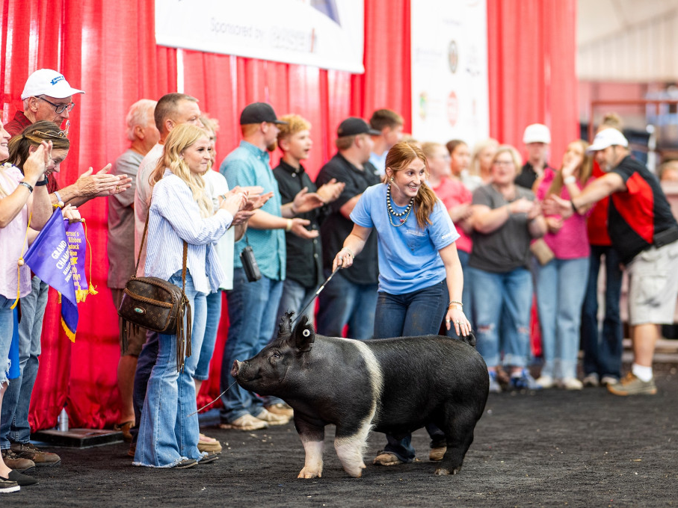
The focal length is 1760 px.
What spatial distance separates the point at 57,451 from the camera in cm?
852

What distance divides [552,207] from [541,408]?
6.01ft

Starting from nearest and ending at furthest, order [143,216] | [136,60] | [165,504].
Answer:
[165,504] < [143,216] < [136,60]

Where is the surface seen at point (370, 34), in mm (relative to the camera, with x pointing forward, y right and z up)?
(13760, 245, 1715)

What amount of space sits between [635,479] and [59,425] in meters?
3.37

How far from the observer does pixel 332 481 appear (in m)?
7.25

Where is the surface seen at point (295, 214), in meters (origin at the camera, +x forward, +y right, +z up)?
(10.65, -0.26, 0.24)

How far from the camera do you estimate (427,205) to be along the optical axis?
7.77 m

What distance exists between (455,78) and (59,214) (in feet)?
28.8

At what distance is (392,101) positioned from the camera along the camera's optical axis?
46.6 feet

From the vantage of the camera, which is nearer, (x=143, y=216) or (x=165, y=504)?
(x=165, y=504)

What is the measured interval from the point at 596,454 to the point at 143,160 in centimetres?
258

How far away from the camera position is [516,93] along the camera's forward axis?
17.5 metres

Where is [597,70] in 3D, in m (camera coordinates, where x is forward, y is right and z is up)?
(38.57, 5.66, 4.02)

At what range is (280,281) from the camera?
10428 mm

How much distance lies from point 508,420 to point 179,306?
3653mm

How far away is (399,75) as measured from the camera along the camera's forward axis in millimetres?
14371

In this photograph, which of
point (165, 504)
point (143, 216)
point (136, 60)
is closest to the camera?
point (165, 504)

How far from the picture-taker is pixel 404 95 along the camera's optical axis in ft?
48.2

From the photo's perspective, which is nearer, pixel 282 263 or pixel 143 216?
pixel 143 216

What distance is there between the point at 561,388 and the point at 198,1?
437 centimetres

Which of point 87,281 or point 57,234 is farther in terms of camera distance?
point 87,281

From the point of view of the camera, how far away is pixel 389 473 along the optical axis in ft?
25.0
